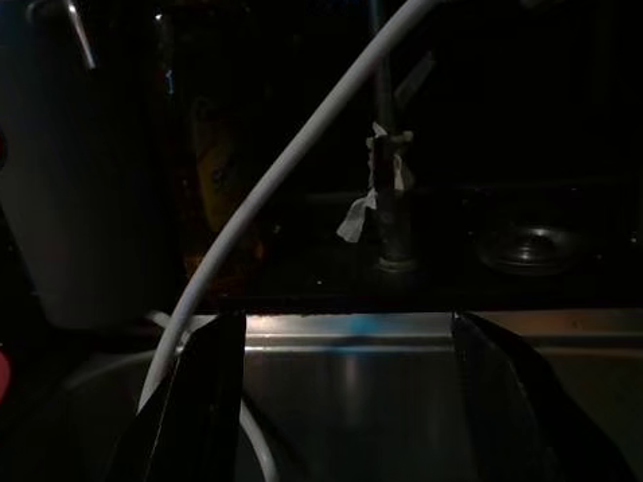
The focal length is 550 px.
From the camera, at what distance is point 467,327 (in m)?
0.104

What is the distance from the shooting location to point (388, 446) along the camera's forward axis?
428mm

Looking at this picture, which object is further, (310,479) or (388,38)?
(310,479)

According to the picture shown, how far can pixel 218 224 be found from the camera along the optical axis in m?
0.443

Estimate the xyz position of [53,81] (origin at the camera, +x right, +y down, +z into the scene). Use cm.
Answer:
(-17.7, -10.5, 35.4)

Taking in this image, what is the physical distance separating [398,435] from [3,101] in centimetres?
37.0

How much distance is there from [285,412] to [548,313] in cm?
21.3

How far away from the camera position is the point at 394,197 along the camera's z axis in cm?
38.7

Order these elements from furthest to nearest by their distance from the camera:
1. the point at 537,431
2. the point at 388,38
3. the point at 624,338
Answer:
1. the point at 624,338
2. the point at 388,38
3. the point at 537,431

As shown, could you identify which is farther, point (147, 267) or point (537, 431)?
point (147, 267)

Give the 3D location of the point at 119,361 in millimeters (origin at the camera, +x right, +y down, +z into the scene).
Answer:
(-163, 97, 432)

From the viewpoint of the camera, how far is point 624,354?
36.1cm

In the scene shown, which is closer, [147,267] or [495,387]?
[495,387]

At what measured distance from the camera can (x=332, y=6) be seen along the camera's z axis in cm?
44.5

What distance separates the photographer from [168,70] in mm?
403

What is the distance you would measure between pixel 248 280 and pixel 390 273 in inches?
4.88

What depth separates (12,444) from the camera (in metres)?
0.361

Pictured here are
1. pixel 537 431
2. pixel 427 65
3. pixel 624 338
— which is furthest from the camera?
pixel 427 65

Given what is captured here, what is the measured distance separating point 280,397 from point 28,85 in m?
0.288

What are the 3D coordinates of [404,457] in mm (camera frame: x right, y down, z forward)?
(65, 170, 428)

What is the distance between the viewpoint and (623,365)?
14.25 inches

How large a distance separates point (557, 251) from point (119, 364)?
355 millimetres

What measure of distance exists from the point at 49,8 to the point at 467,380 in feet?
1.134
